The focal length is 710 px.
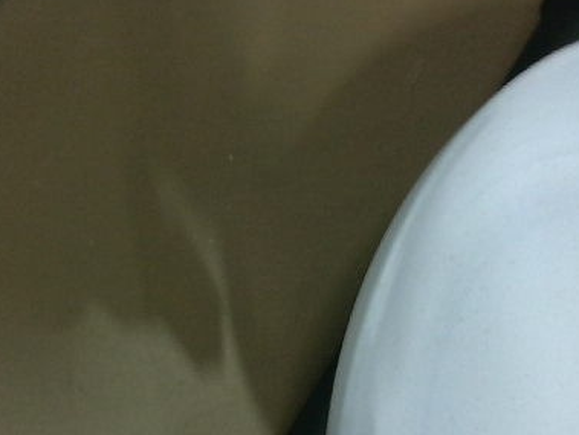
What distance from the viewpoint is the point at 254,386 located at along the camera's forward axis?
0.20 metres

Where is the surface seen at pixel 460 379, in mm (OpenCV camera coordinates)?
(43, 41, 180)

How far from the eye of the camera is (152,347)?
0.18 meters

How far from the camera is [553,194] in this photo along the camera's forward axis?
0.19m

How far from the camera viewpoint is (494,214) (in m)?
0.18

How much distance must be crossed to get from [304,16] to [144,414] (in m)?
0.11

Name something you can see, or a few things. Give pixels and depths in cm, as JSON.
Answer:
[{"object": "plate", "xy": [564, 333], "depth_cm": 19.8}]

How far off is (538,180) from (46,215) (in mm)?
122

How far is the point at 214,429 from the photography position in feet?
0.64

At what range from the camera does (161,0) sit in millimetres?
164

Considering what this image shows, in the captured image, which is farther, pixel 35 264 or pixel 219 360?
pixel 219 360

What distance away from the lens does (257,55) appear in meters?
0.18

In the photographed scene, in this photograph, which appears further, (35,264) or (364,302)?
(35,264)

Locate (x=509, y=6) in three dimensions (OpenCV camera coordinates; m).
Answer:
(0.060, -0.058, 0.200)

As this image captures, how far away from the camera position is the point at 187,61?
169mm

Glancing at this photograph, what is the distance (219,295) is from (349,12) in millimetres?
80

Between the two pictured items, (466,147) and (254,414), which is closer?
(466,147)

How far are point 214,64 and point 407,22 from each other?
0.05 m
